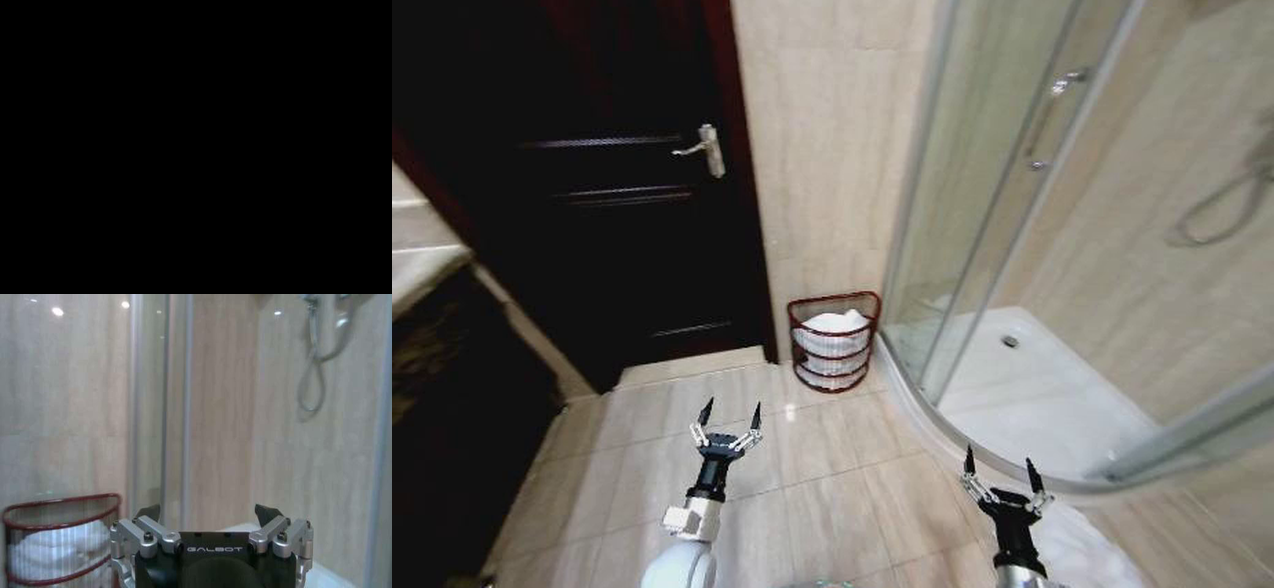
**Question:** In terms of distance to the camera, which is greater: pixel 150,491 or pixel 260,383?
**Answer:** pixel 260,383

**Question:** What's the additional depth of pixel 228,387 compared with pixel 315,440?
**Answer:** about 21.5cm

**Question:** Based on this photo, what's the distance between pixel 260,383 and pixel 228,387?
**Answer:** about 25.2cm

**Question:** distance the shower hose seen at 315,361 and pixel 158,495
**Answer:** about 101.7cm

**Question:** Could you estimate how far the shower hose seen at 315,361 is from the camera?
**Answer:** about 108.0cm

